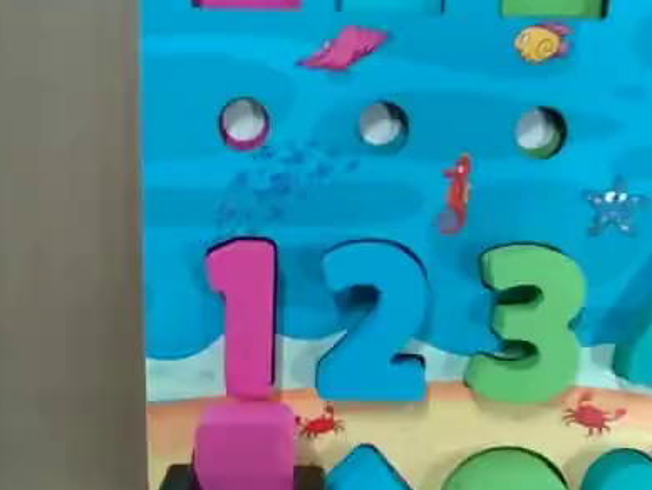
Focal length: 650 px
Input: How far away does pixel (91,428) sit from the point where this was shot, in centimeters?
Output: about 16.6 cm
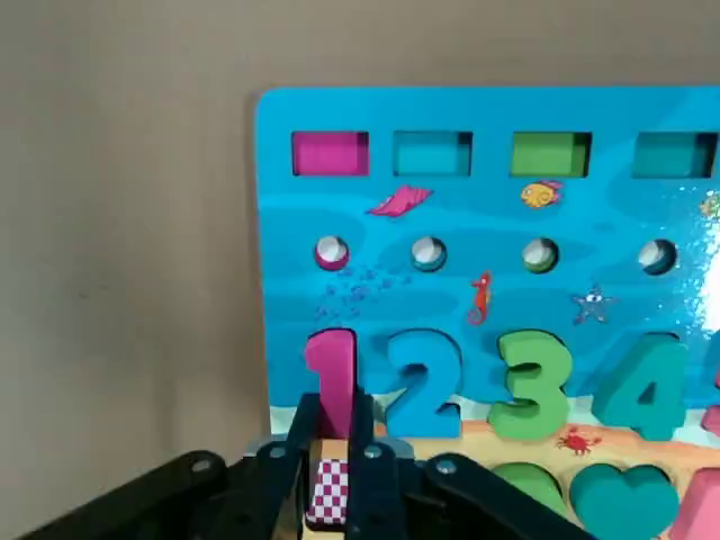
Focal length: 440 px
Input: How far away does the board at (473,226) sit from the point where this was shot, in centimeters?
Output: about 14.4 cm
